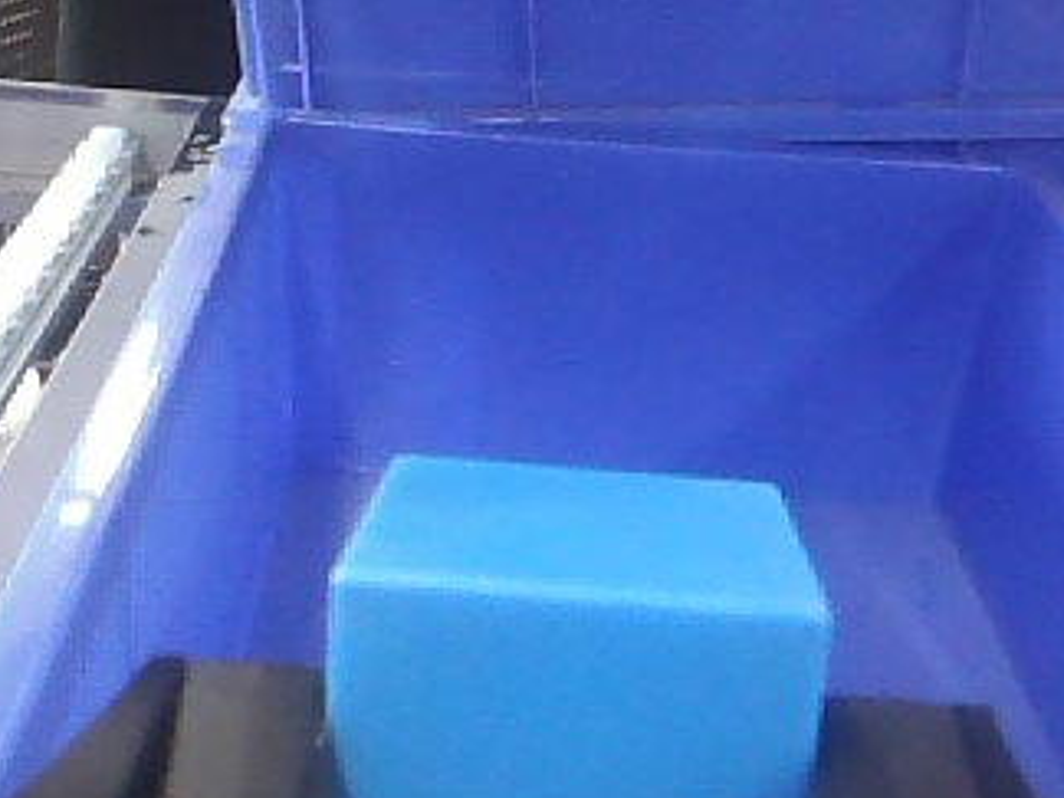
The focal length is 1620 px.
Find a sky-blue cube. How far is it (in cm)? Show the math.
Position in the image: (576, 724)
Opposite edges: (332, 734), (810, 771)
Size in the image = √((810 − 332)² + (771 − 734)²) = 479 px
True size ≈ 3.3 cm
Distance = focal length × true size / size in the image = 1620 × 3.3 / 479 = 11.2 cm
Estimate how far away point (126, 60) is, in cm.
119.9
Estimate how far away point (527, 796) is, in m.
0.113
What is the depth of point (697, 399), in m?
0.750
